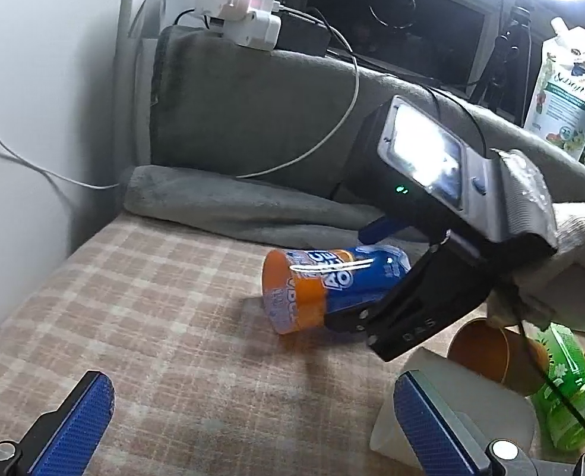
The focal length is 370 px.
Camera-to-spot at (451, 313) range in inches? -> 7.4in
how far past the spot at (372, 183) is the spot at (159, 278), depth-wise
I need it in inches. -> 5.1in
is the spot at (471, 375) further away than 3.9in from cam -> yes
Can you tell how far the spot at (290, 51) is from the camera in inches? -> 13.8in
how about the spot at (133, 235), is it farther than 6in from the camera -> yes
How far does the spot at (82, 151) lie from the point of view of this shot in inches? -> 13.8in
